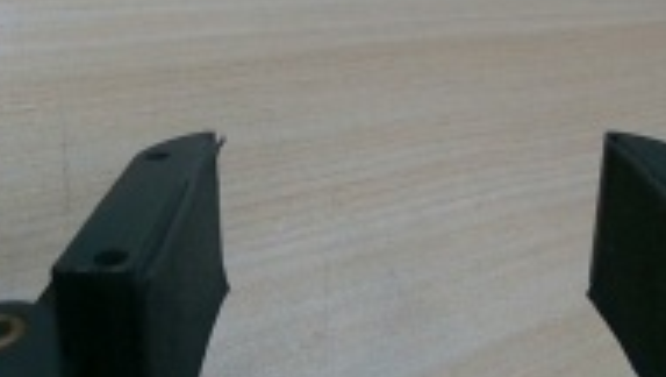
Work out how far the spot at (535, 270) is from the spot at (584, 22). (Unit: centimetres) About 10.8 centimetres
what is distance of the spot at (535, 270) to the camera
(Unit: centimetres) About 16.4 centimetres
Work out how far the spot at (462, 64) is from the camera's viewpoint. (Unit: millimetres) About 200 millimetres
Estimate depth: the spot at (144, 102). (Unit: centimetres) About 15.4 centimetres
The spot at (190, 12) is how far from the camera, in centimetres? About 17.4 centimetres
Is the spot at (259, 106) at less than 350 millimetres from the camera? Yep
